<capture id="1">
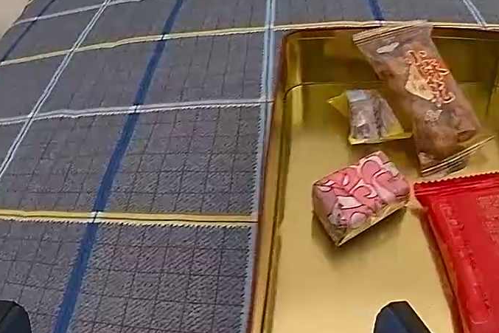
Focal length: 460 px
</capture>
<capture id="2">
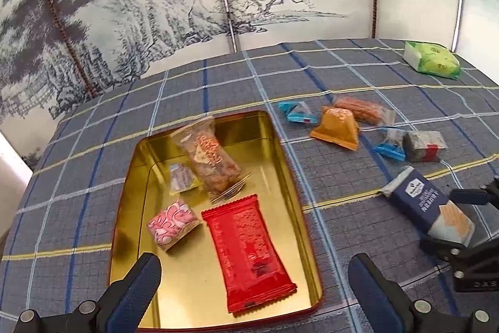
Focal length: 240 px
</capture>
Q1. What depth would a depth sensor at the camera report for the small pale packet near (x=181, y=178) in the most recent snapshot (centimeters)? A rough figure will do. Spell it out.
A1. twenty-eight centimetres

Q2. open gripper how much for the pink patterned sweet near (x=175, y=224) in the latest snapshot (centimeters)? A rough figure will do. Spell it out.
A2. three centimetres

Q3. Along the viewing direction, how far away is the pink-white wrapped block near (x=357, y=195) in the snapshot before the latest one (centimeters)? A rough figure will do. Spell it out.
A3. twenty-two centimetres

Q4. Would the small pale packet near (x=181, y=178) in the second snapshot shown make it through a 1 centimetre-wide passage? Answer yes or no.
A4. no

